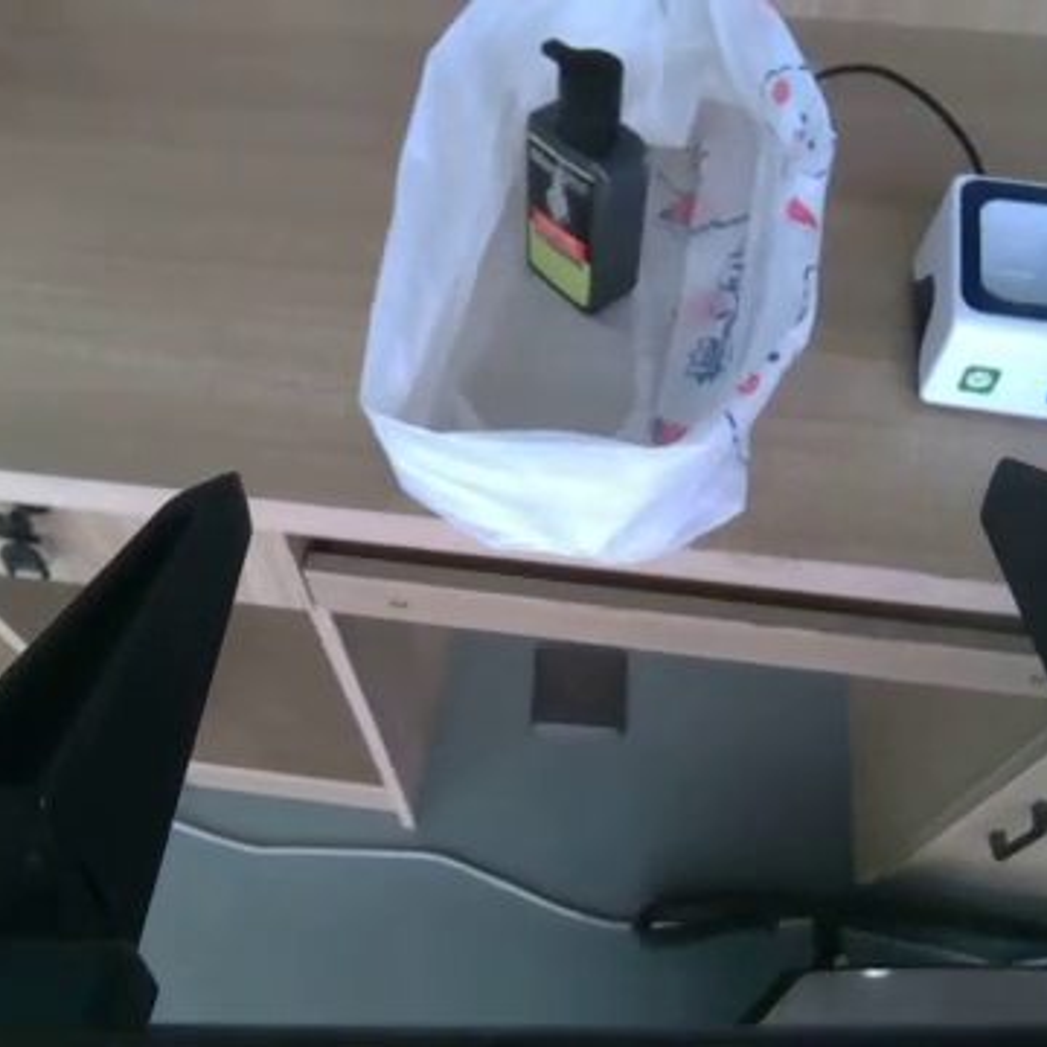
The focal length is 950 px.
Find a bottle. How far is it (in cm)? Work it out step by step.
Location: (586, 149)
Edges: (527, 177), (647, 177)
Span in pixels = 647 − 527 = 120 px
Physical span ≈ 6.2 cm
Depth = focal length × physical span / span in pixels = 950 × 6.2 / 120 = 49.1 cm
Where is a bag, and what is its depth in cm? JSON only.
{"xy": [513, 382], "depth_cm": 50.2}
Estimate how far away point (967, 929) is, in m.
1.00
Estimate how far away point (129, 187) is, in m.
0.59
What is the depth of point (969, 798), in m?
0.75
